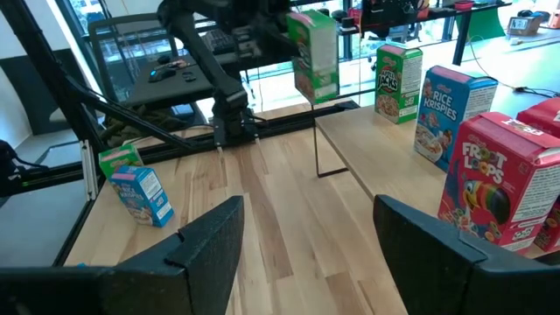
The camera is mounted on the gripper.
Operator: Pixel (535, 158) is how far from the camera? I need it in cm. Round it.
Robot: About 20 centimeters.
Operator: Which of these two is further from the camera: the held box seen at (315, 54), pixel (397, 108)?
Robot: Farther: pixel (397, 108)
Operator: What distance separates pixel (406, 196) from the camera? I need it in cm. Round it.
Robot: It's about 36 centimeters away.
